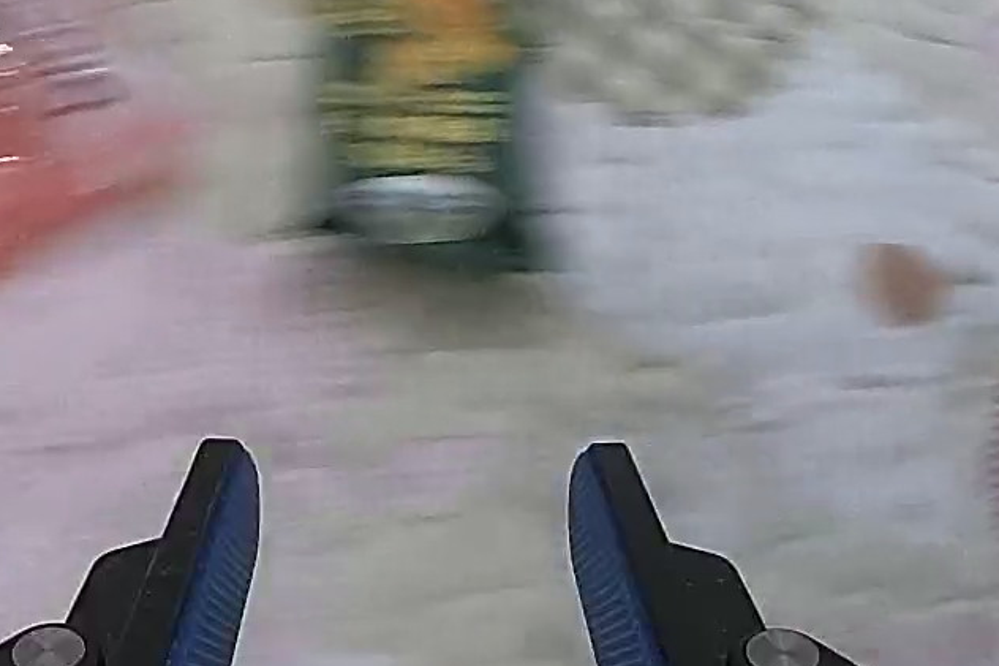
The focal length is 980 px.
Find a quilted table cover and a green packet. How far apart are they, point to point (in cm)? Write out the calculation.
Quilted table cover: at (919, 223), depth ≈ 21.4 cm
Green packet: at (419, 16), depth ≈ 21.6 cm
Offset in the image plane ≈ 13.0 cm
Depth offset = 21.6 - 21.4 = 0.2 cm
Distance = sqrt(offset in the image plane^2 + depth offset^2) = sqrt(13.0^2 + 0.2^2) = 13.0 cm
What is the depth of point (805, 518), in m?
0.176
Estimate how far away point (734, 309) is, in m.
0.198
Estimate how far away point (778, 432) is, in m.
0.185
